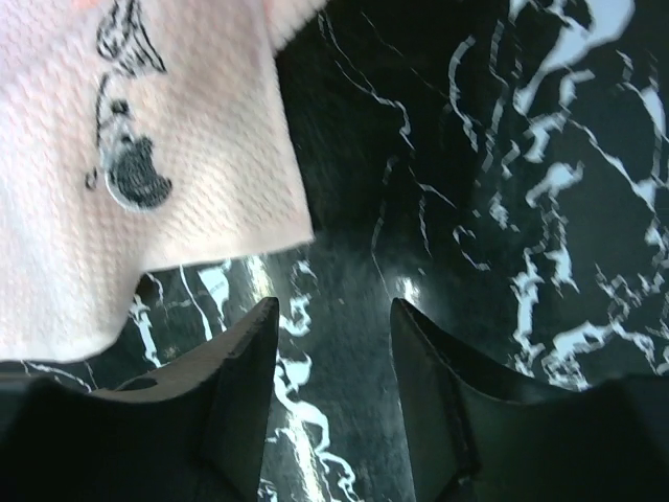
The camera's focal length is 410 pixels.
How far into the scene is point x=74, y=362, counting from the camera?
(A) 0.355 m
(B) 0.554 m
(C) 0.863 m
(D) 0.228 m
D
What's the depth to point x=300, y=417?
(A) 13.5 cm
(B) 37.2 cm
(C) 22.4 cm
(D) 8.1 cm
C
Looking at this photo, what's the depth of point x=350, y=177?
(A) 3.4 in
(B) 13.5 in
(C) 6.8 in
C
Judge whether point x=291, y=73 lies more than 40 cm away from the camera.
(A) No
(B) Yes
A
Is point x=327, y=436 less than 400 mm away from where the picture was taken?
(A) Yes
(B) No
A
